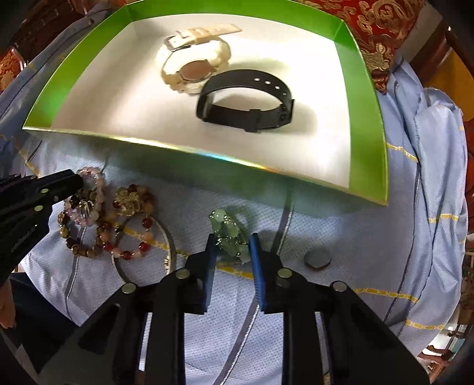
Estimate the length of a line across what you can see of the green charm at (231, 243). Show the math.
Physical size ≈ 3.9 cm
Edge pixels: (214, 210), (242, 263)
Size in pixels = √((242 - 214)² + (263 - 210)²) = 60 px
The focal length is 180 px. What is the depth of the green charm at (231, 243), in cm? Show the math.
Depth = focal length × physical size / size in pixels = 180 × 3.9 / 60 = 11.7 cm
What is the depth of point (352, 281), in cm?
10.8
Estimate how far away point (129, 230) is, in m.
0.12
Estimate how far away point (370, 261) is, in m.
0.11
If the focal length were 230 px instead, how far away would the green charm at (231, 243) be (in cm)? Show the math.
Depth = focal length × physical size / size in pixels = 230 × 3.9 / 60 = 14.9 cm
